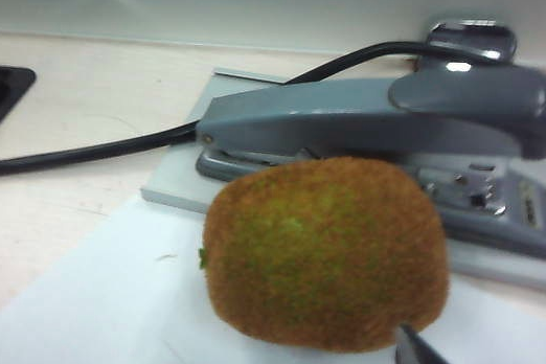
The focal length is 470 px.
Operator: Which way, and how far, should the hand shift sideways to be centered on the white paper sheet @ (119, 322)?
Robot: 1.2 inches left.
Operator: Find the distance between the grey metal stapler @ (452, 121) and the camera.
Robot: About 5.8 inches.
Operator: Along the approach vector, what's the offset from the TCP to the white paper sheet @ (119, 322)?
Robot: About 1.7 inches.
